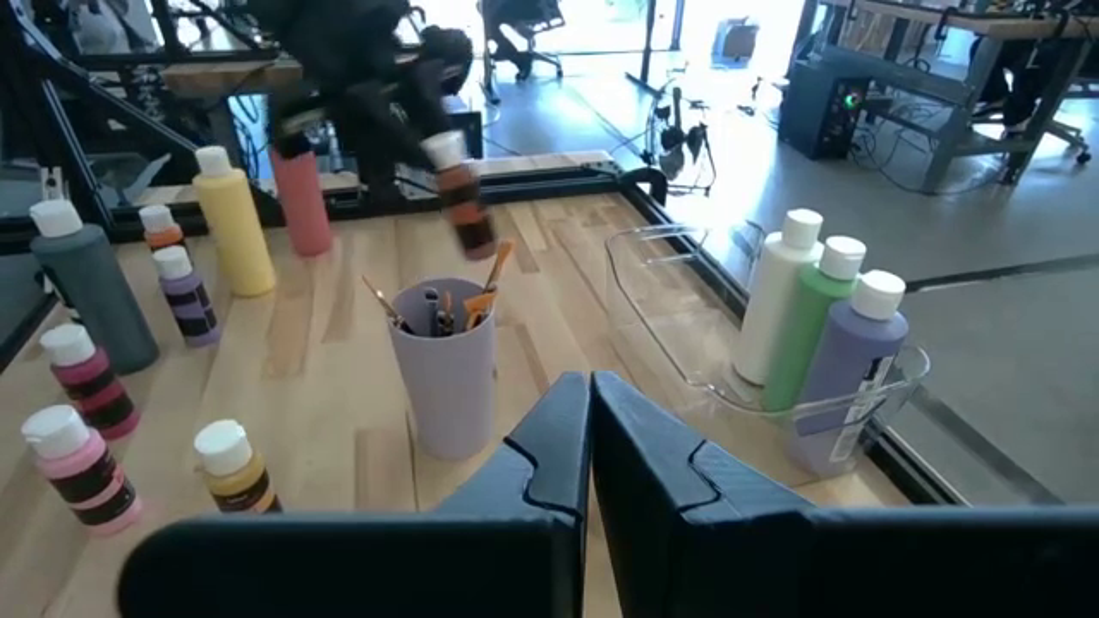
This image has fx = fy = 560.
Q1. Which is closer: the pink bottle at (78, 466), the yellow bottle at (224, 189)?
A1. the pink bottle

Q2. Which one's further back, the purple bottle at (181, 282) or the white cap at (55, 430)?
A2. the purple bottle

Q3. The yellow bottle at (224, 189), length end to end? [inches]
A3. approximately 6.5 inches

